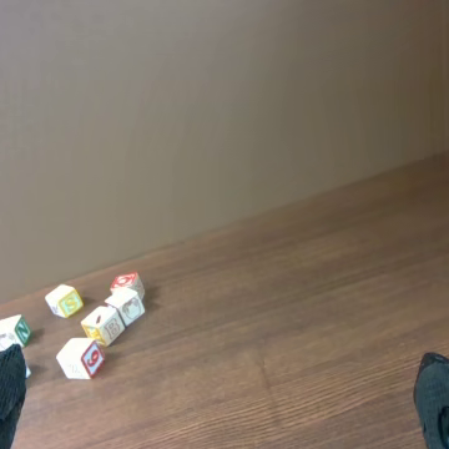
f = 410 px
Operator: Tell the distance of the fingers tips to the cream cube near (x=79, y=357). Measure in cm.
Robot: 34.6 centimeters
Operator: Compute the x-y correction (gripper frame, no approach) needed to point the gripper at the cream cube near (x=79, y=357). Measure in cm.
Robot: 14.1 centimeters left; 21.3 centimeters down
